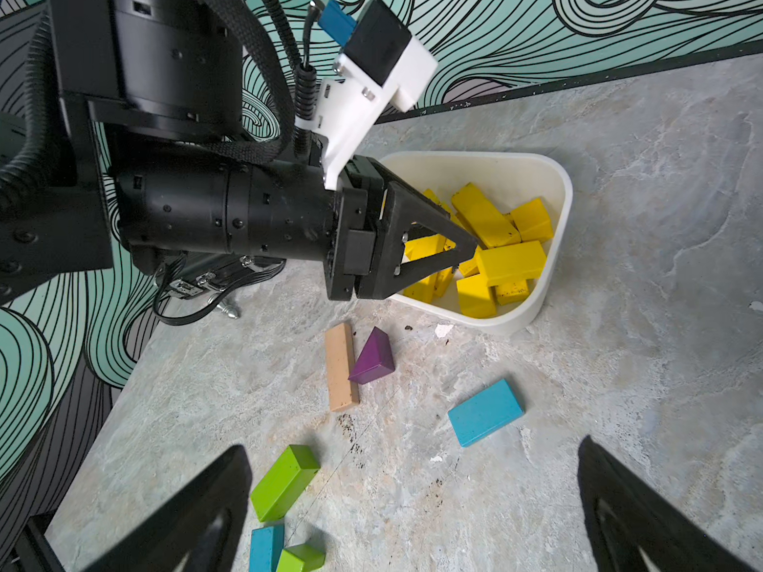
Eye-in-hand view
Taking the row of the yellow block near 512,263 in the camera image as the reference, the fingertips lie below it.
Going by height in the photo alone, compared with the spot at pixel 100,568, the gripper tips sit higher.
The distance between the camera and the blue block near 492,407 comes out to 0.280 m.
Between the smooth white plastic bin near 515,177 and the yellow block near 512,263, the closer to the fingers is the yellow block.
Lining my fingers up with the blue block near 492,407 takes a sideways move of 0.073 m to the right.
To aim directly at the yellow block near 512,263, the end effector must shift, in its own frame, down.
